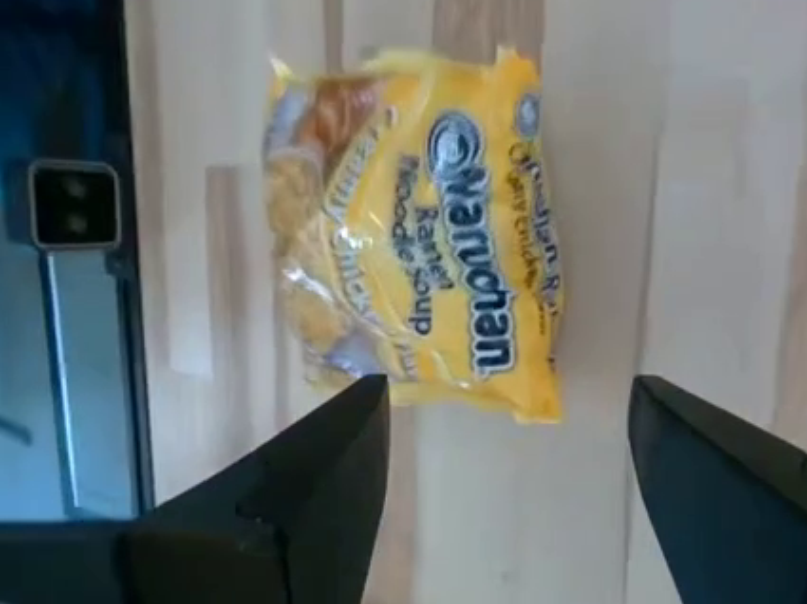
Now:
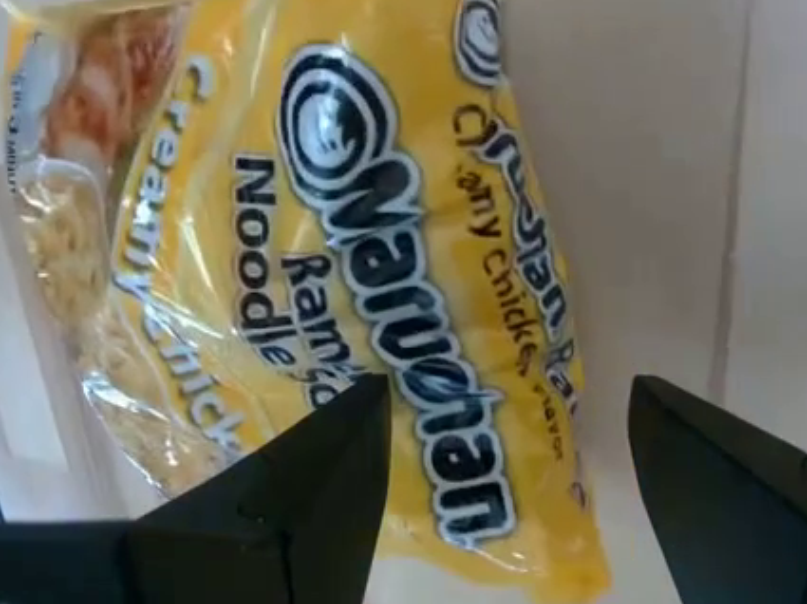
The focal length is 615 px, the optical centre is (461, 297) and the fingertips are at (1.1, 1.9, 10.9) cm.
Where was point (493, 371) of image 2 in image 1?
[513, 281]
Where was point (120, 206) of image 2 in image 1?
[335, 172]
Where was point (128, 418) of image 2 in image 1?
[299, 295]
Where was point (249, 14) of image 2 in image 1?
[418, 90]
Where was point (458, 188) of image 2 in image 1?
[507, 183]
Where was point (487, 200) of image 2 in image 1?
[520, 191]
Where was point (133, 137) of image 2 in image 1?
[345, 141]
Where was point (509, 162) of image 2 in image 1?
[535, 174]
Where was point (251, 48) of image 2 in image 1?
[417, 105]
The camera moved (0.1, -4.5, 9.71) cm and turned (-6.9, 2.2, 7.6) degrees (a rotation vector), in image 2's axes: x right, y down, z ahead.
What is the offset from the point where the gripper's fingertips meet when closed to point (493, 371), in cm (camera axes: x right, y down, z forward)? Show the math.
Same point in image 1: (513, 281)
Lens distortion: small
Corrected for the turn = (513, 281) rotated by (6.9, -2.2, -7.6) degrees = (482, 201)
Parallax in y = 201 - 371 = -170 px
Pixels from centre = 201 - 297 = -96 px
Depth = (focal length * move down - pixels from centre * move ahead) / parallax = (615 * (-4.5) - (-96) * 9.71) / (-170) = (-2767.5 - (-932.16)) / (-170) = -1835.34 / (-170) = 10.8 cm
Right of the camera = (x - centre x) * depth / focal length = (493 - 461) * 10.8 / 615 = 0.6 cm
Down from the camera = (y - centre y) * depth / focal length = (371 - 297) * 10.8 / 615 = 1.3 cm
From the fingertips = (right, down, depth) - fingertips = (0.6, 1.3, 10.8) - (1.1, 1.9, 10.9) = (-0.5, -0.6, -0.1) cm
If I closed now, would that point be between the fingertips? yes
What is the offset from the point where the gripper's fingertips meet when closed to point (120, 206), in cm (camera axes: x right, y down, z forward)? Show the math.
Same point in image 1: (335, 172)
Lens distortion: small
Corrected for the turn = (335, 172) rotated by (6.9, -2.2, -7.6) degrees = (285, 112)
Parallax in x = 285 - 120 = 165 px
Pixels from centre = 285 - 461 = -176 px
Depth = (focal length * move right - pixels from centre * move ahead) / parallax = (615 * 0.1 - (-176) * 9.71) / 165 = (61.5 - (-1708.96)) / 165 = 1770.46 / 165 = 10.7 cm
Right of the camera = (x - centre x) * depth / focal length = (120 - 461) * 10.7 / 615 = -5.9 cm
Down from the camera = (y - centre y) * depth / focal length = (206 - 297) * 10.7 / 615 = -1.6 cm
From the fingertips = (right, down, depth) - fingertips = (-5.9, -1.6, 10.7) - (1.1, 1.9, 10.9) = (-7.0, -3.5, -0.2) cm
If I closed now, would that point be between the fingertips? no
